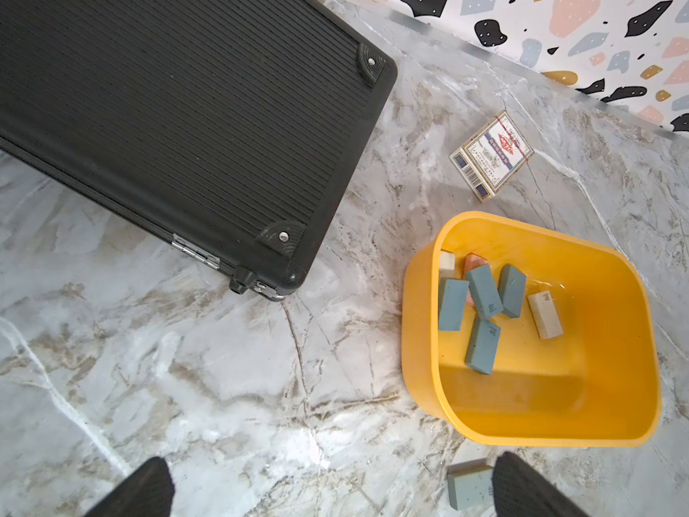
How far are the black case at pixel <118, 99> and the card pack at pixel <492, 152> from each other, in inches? approx. 13.1 inches
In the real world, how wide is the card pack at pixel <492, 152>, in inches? approx. 2.2 inches
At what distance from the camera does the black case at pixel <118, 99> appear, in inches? approx. 7.9 inches
